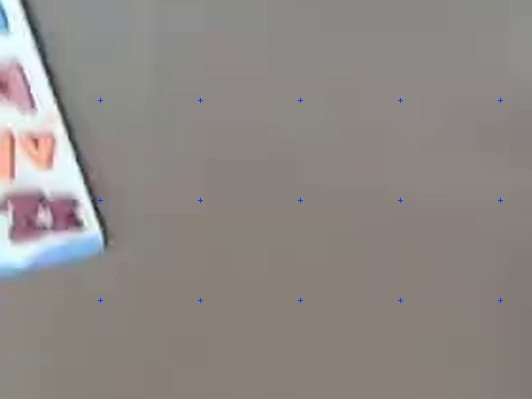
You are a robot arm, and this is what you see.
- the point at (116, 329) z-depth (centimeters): 55
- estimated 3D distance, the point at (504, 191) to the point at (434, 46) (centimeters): 11
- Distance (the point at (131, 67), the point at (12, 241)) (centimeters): 15
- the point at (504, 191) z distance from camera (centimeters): 50
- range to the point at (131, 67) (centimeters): 50
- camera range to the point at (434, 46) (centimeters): 48
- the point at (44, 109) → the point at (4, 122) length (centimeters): 3
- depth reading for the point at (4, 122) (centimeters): 52
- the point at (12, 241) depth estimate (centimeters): 54
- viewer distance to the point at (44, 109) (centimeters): 51
